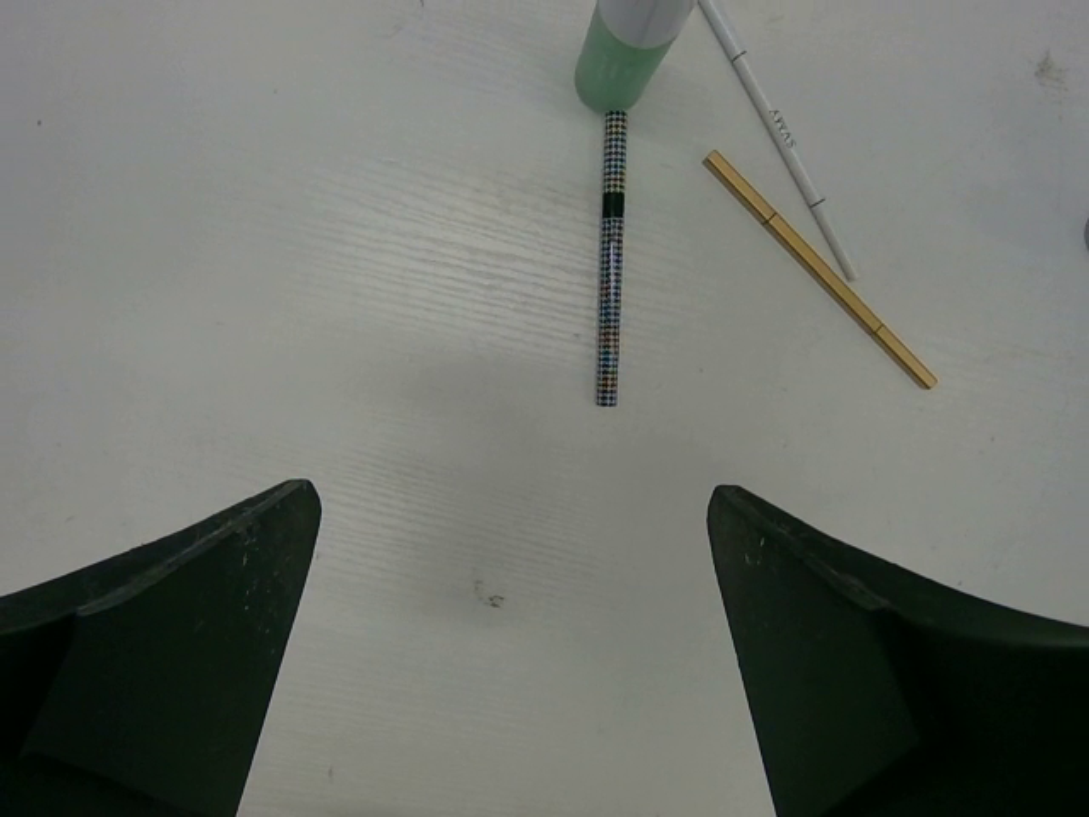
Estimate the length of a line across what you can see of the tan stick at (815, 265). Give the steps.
Real span ≈ 15.1 cm
Opposite edges: (708, 154), (932, 387)
Apparent span = √((932 − 708)² + (387 − 154)²) = 323 px
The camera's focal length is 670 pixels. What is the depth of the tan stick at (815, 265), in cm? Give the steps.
Distance from the camera = focal length × real span / apparent span = 670 × 15.1 / 323 = 31.3 cm
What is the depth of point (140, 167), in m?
0.281
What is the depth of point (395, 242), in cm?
29.2
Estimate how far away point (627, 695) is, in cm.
32.5
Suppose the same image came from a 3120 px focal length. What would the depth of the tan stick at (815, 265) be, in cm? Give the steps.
Distance from the camera = focal length × real span / apparent span = 3120 × 15.1 / 323 = 145.9 cm
